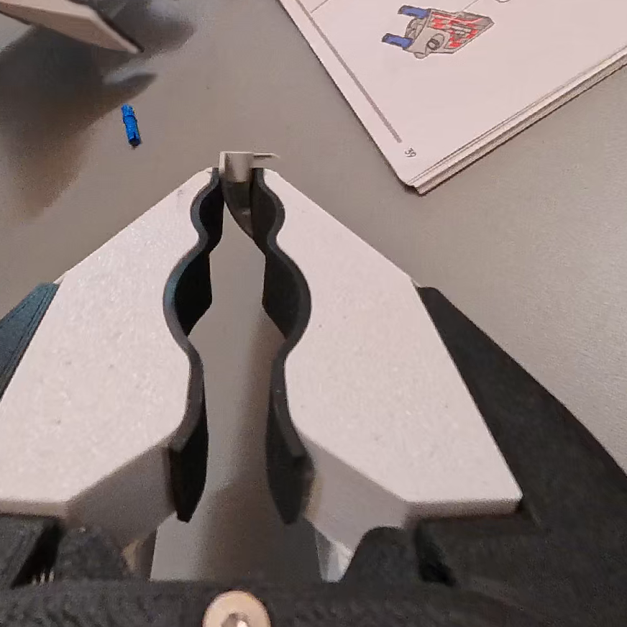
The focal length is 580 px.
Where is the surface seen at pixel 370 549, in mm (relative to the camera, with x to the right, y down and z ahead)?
(5, 23, 64)

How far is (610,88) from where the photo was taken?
0.153 metres

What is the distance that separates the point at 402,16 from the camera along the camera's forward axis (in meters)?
0.193

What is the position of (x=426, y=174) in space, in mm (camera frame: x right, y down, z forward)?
(30, -41, 167)

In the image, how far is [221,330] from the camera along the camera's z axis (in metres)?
0.184

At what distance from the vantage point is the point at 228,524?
162 mm

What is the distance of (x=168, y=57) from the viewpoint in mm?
251

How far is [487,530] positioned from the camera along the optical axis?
0.224 ft

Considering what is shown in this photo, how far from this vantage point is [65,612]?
5.3 centimetres

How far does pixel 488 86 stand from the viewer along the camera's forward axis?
0.168 m

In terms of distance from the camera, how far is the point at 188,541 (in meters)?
0.166
